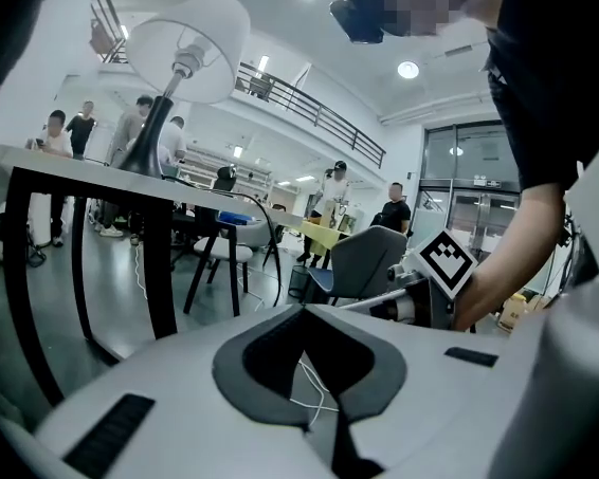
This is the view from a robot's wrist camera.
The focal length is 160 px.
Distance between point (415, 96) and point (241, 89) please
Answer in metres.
4.71 m
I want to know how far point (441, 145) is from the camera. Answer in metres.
3.19 m
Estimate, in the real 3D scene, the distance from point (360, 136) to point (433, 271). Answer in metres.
5.21 m
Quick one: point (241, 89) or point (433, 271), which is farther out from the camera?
point (241, 89)
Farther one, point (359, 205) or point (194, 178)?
point (359, 205)
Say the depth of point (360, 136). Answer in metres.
4.01 m
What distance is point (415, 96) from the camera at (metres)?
2.97 m
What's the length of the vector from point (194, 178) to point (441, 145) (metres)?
6.46 m
